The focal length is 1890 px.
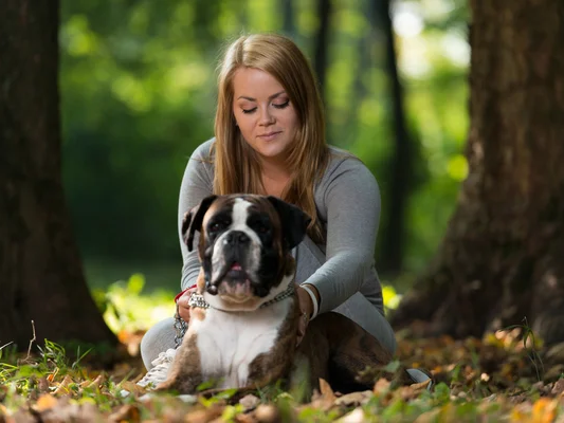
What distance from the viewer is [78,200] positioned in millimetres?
51436

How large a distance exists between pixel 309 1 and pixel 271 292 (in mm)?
55532

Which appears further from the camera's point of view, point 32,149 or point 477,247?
point 477,247

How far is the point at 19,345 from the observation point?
11929 mm

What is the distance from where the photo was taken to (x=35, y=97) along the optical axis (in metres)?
12.5

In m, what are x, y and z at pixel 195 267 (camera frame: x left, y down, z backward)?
(0.44, 0.28, -9.65)

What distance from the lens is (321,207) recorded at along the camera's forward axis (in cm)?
1009

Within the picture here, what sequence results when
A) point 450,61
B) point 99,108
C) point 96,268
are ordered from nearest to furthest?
1. point 96,268
2. point 99,108
3. point 450,61

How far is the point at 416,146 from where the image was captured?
4209 cm

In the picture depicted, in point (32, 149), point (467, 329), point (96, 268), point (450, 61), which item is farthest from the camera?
point (450, 61)

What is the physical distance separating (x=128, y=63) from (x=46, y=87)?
113ft

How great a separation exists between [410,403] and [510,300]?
7.51 m

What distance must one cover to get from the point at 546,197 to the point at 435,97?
5723 cm

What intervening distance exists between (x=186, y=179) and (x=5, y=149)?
207 centimetres

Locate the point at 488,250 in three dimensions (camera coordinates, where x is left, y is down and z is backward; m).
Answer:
(-1.63, 0.31, -14.95)

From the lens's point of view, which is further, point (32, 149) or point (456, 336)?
point (456, 336)

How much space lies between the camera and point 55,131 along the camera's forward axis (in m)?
13.0

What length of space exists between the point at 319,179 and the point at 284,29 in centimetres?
4552

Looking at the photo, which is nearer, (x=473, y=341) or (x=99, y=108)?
(x=473, y=341)

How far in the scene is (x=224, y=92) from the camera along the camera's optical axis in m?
10.0

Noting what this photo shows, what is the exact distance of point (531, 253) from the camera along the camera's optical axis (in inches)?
562

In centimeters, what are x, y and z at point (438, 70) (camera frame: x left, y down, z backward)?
(-539, -487, -6500)

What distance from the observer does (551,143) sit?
1420 cm
